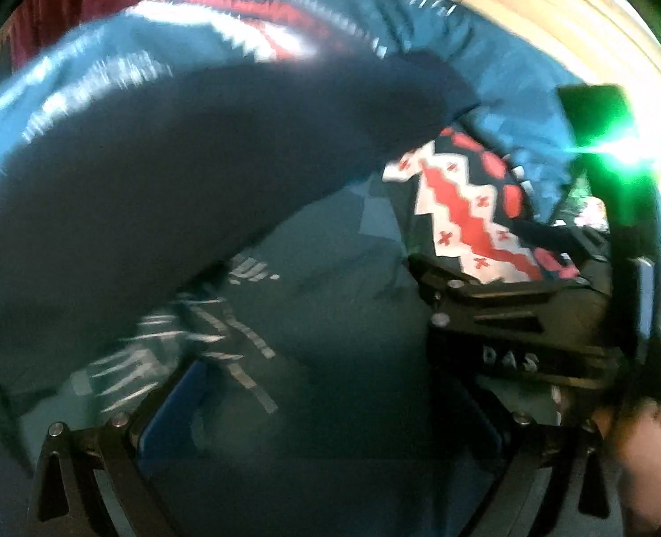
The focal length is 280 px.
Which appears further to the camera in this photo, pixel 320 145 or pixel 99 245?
pixel 320 145

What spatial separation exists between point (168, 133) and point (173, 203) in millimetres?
70

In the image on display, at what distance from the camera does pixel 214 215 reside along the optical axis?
146 mm

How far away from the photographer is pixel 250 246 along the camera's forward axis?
0.482 feet

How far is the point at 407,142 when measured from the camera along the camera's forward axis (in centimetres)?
20.4

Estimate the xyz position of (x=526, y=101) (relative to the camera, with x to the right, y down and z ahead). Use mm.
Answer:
(196, -171, 183)

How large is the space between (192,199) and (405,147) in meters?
0.16

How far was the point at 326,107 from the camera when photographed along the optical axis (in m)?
0.20

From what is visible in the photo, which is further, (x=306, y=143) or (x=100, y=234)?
(x=306, y=143)

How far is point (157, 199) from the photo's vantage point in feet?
0.47

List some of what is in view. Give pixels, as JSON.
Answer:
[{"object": "large teal sweater", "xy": [334, 306]}]

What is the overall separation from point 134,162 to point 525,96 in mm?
349

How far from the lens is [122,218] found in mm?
133

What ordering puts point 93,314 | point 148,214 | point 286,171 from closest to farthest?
point 93,314, point 148,214, point 286,171

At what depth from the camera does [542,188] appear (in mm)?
186

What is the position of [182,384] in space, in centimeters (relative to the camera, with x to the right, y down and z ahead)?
(-5.4, 4.2, 8.3)

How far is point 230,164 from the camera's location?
0.16 metres

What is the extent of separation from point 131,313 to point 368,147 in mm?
191
